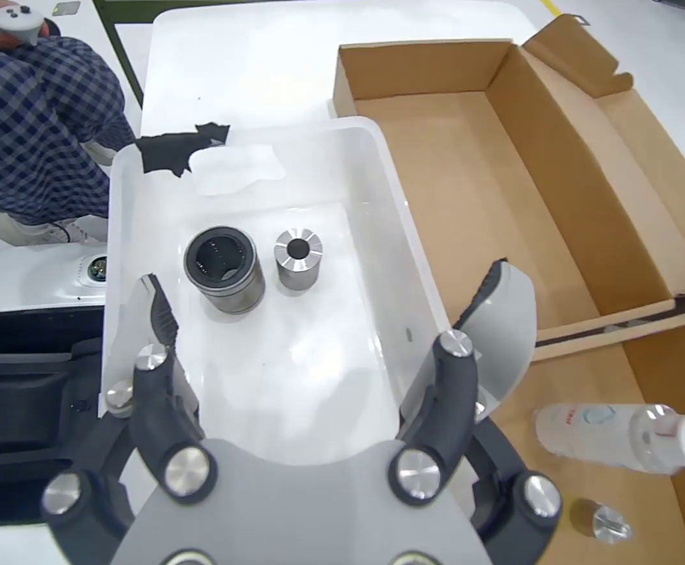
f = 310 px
camera-to-point (56, 109) minus camera-to-silver cylinder seen at (298, 258)? (Unit: centimeters) Digits only.
19.5

How far away from the viewer does point (297, 442) sit? (Unit: centimeters) Digits only.
24.1

Find the distance between the small white bottle seen at (618, 424) and the camera. (Unit: centimeters) Digits only.
19.0

What's the z-distance of the black scrap seen at (182, 149) from the camera? (Unit: centimeters) Digits only.
20.9

